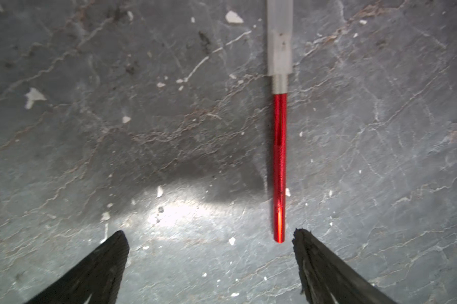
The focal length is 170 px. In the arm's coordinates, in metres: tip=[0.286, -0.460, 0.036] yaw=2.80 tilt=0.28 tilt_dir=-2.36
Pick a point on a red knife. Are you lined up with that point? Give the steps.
Red knife: pixel (280, 169)
Going straight down, the gripper lands at: (207, 219)
Offset right in the picture ≈ 0.044 m
Offset up in the picture ≈ 0.034 m
Picture right, in the arm's axes = (cos(yaw), sin(yaw)) = (cos(2.80), sin(2.80)) = (-0.942, 0.335)
Picture up, in the arm's axes = (-sin(yaw), cos(yaw)) = (-0.335, -0.942)
Move = offset right * picture right + offset up * picture up = 0.044 * (-0.942, 0.335) + 0.034 * (-0.335, -0.942) = (-0.053, -0.017) m
Target = tip + move = (0.286, -0.460) + (-0.053, -0.017) = (0.233, -0.477) m
Distance to move = sqrt((-0.053)^2 + (-0.017)^2) = 0.056 m
Lined up (within 0.02 m)? 0.056 >= 0.02, so no
